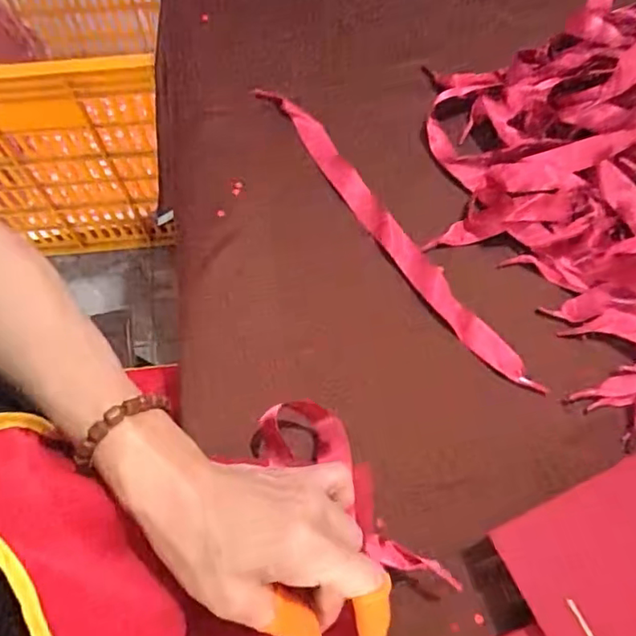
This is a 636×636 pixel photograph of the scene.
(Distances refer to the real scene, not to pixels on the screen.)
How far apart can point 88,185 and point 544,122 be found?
0.655 metres

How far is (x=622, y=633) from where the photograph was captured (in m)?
0.298

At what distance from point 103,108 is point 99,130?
0.040 m

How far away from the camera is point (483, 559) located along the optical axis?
342mm

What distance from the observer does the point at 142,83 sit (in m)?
0.670

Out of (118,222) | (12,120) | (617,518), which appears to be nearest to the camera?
(617,518)

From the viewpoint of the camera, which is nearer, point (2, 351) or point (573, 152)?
point (2, 351)

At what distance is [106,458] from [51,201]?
0.725 meters

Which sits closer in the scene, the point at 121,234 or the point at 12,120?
the point at 12,120

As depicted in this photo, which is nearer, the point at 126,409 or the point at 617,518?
the point at 126,409

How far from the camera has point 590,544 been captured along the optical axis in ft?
1.046

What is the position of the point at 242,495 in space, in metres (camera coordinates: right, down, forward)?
(-0.035, 0.083, 0.262)

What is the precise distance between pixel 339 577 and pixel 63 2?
3.865 ft

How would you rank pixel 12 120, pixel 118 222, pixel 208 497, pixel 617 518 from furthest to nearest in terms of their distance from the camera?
pixel 118 222
pixel 12 120
pixel 617 518
pixel 208 497

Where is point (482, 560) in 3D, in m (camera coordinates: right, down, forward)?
(0.100, 0.148, 0.342)

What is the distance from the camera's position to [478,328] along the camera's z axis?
393 mm

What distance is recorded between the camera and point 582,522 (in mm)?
324

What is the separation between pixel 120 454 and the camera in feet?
0.851

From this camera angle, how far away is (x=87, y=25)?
1104 millimetres

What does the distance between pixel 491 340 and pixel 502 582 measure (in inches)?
6.01

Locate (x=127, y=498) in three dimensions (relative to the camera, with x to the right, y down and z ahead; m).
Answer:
(-0.085, 0.081, 0.251)

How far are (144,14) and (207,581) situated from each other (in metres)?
1.143

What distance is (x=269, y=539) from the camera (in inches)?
9.80
